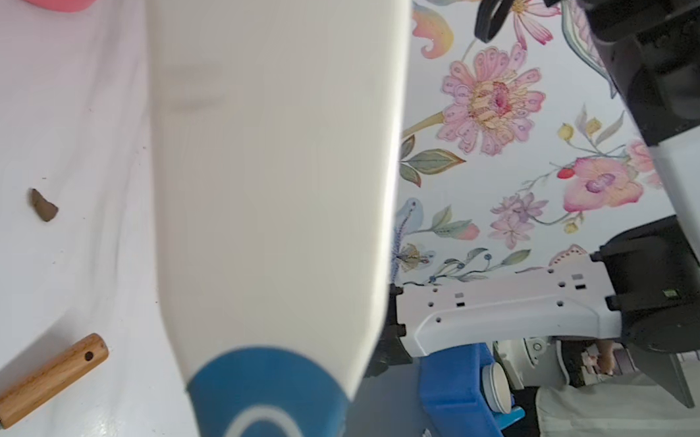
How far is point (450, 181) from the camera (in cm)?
78.4

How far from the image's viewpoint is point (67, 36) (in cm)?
39.5

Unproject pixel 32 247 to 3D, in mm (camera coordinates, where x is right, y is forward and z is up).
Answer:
(-249, 305, -20)

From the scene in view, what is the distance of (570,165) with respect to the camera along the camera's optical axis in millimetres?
741

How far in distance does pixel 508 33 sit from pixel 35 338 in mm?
657

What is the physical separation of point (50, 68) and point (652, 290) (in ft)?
1.838

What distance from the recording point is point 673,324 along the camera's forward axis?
0.420 meters

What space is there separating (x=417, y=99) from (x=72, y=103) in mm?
501

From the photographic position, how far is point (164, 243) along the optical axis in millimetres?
48

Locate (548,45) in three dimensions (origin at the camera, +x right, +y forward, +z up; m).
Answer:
(0.251, 0.666, 0.213)

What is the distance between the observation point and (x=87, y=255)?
346 mm

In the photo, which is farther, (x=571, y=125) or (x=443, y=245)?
(x=443, y=245)

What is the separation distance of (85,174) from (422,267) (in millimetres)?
646

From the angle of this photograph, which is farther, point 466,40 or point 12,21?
point 466,40

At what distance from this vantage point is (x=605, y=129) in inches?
27.84

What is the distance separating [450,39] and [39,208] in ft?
1.877

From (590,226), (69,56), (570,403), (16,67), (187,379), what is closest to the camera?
(187,379)

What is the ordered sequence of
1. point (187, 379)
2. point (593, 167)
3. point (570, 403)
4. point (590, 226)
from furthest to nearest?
1. point (570, 403)
2. point (590, 226)
3. point (593, 167)
4. point (187, 379)

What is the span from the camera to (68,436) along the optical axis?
0.288 m

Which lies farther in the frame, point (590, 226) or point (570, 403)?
point (570, 403)

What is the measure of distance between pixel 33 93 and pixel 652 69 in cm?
42.5

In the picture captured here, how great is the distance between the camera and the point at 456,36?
2.211ft

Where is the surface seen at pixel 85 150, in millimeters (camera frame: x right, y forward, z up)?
(-247, 376, 61)
